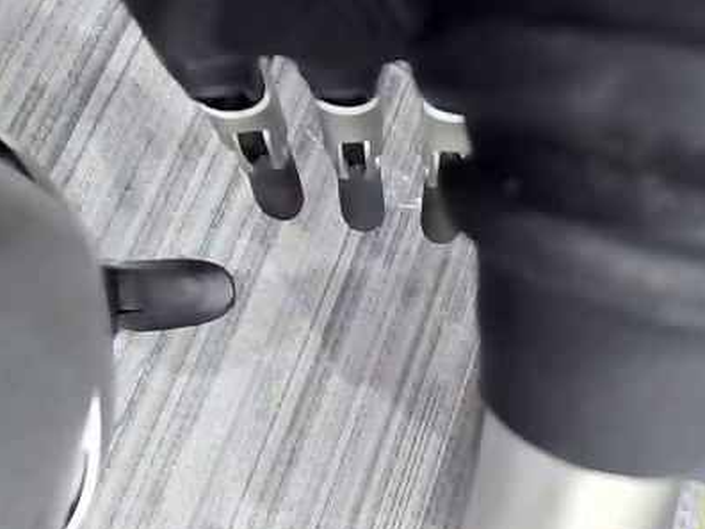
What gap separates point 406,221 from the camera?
619 millimetres

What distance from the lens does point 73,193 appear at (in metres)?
0.542

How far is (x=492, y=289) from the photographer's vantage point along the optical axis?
0.064m

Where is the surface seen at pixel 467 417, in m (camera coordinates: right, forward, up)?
(0.133, 0.601, -0.178)

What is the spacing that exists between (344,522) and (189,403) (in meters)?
0.201

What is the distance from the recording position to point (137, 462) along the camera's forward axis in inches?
20.70

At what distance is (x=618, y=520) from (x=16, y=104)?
60.1cm

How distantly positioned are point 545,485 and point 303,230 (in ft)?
1.737

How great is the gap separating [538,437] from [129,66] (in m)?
0.591

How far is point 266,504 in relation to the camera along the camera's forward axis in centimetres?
54.1

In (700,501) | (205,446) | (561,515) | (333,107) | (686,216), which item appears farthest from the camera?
(205,446)

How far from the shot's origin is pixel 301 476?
552 millimetres

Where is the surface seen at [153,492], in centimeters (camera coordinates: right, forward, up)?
(-18.5, 52.4, -21.6)

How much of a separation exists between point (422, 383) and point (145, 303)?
0.290 metres

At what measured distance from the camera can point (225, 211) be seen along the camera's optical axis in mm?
573

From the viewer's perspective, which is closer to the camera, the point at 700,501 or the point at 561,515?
the point at 561,515

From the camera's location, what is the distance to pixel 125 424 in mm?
528

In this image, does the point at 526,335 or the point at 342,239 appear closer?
the point at 526,335

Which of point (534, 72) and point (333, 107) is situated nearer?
point (534, 72)

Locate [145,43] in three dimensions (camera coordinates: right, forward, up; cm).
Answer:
(-19.4, 57.5, 21.0)

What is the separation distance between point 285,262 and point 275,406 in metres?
0.149

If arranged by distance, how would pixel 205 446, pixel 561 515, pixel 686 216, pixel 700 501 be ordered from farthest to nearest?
pixel 205 446
pixel 700 501
pixel 561 515
pixel 686 216

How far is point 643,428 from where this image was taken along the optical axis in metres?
0.060
